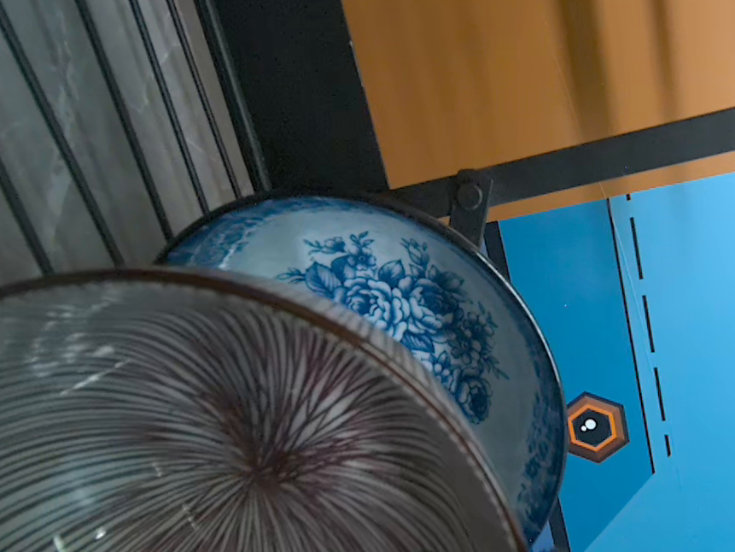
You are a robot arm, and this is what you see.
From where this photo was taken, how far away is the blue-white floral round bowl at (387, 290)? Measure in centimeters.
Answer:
Approx. 19.0 centimeters
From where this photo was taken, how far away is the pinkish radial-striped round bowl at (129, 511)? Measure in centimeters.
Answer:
Approx. 13.8 centimeters
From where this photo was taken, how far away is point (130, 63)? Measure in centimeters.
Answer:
Approx. 20.1 centimeters
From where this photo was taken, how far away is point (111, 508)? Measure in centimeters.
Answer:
Approx. 13.6 centimeters
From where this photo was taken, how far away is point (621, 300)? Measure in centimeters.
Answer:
Approx. 31.2 centimeters
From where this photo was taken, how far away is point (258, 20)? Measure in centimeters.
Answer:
Approx. 20.4 centimeters
